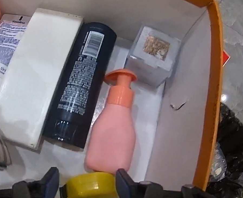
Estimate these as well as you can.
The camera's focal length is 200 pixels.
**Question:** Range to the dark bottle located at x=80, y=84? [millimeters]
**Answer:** About 209 mm from the camera.

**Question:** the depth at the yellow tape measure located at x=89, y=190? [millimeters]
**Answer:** Roughly 177 mm.

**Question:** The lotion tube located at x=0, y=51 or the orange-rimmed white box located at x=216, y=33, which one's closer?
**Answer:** The orange-rimmed white box is nearer.

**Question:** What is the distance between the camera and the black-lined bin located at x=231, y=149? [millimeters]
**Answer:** 514 mm, roughly.

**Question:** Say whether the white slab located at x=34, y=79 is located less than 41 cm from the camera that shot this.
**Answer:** yes

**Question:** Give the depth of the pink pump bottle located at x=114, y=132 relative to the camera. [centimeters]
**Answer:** Somewhere near 20.3 cm.

